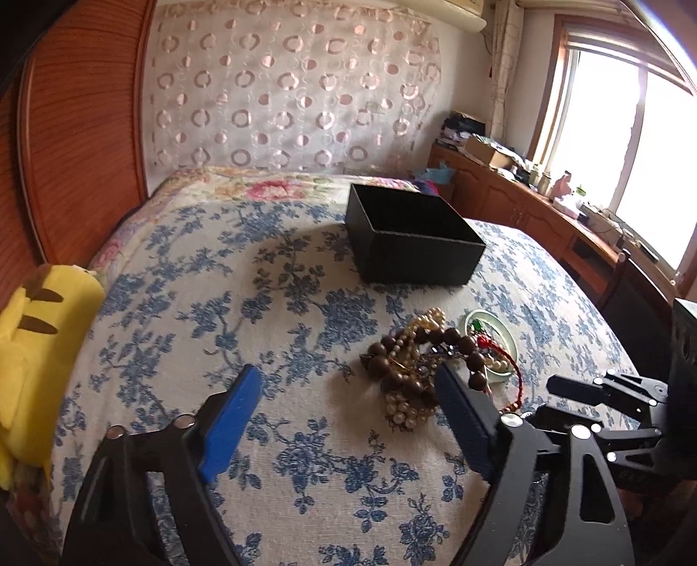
- Estimate depth: the surface at [160, 393]. [mm] Just the number.
= 141
- Compare the surface at [414, 224] with the surface at [223, 434]: which one is closer to the camera?
= surface at [223, 434]
- What's the distance to the surface at [351, 163] from the camera position in mm? Just the number.
= 2029
- distance from camera to the surface at [165, 343] in mm? Just the number.
= 171
- For the log: distance between the surface at [165, 343] and the surface at [351, 163] in mm? Just the number.
= 2183
- What is the distance between the camera and the surface at [400, 360] in mm? Just the number.
= 187
